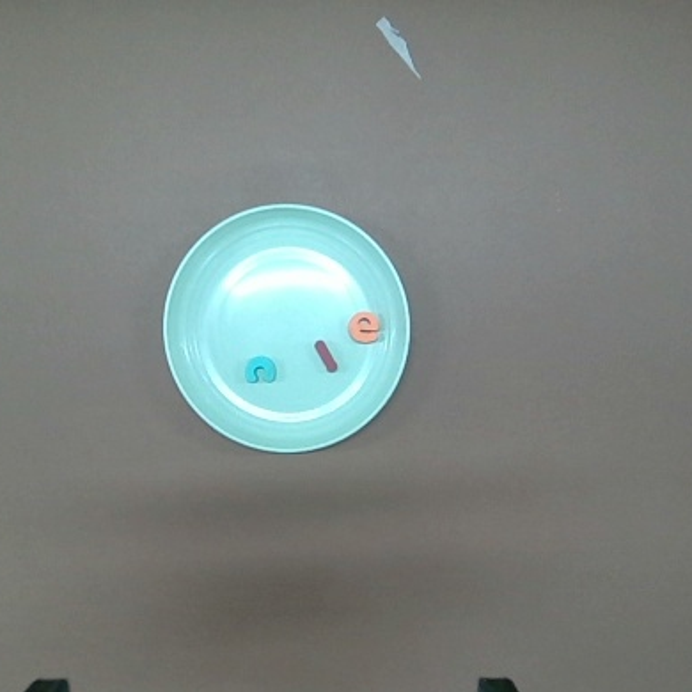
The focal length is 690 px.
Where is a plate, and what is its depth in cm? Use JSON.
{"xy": [268, 359], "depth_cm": 57.3}
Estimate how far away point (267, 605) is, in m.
0.611
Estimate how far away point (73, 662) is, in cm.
61.9
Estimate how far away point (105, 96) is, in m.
0.549
